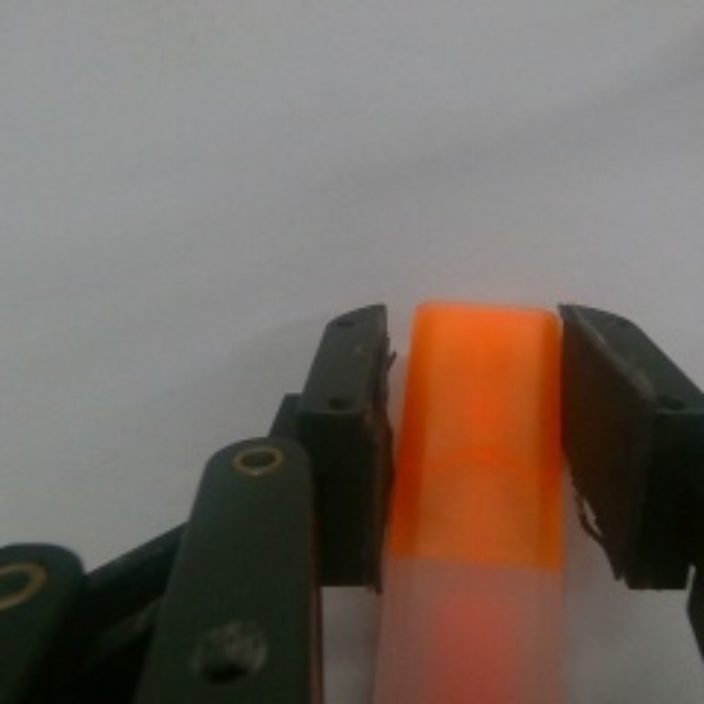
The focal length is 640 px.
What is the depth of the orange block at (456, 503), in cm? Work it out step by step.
Real size ~ 2.2 cm
Edges: (391, 502), (564, 505)
Size in the image = sqrt((564 - 391)**2 + (505 - 502)**2) = 173 px
Depth = focal length * real size / size in the image = 640 * 2.2 / 173 = 8.1 cm
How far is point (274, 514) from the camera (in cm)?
6.1
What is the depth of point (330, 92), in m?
0.144
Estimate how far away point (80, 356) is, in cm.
11.7
